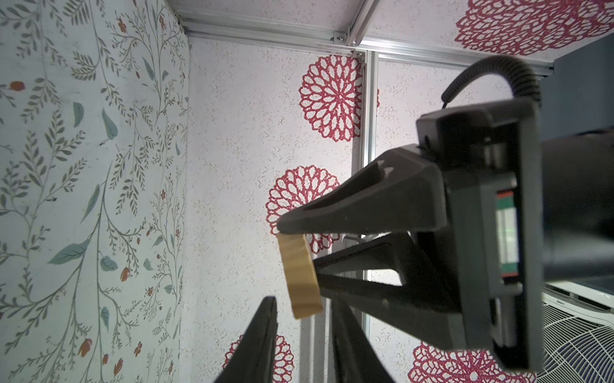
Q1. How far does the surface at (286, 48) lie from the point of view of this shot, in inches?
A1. ~20.6 inches

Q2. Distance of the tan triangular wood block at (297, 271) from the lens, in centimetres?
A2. ~10.5 centimetres

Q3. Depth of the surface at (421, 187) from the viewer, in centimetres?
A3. ~7.4 centimetres

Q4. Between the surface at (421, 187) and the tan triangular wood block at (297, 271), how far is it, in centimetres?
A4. ~6.6 centimetres

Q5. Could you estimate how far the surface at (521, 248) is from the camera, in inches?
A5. ~2.9 inches

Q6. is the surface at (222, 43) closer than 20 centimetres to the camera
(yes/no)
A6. No

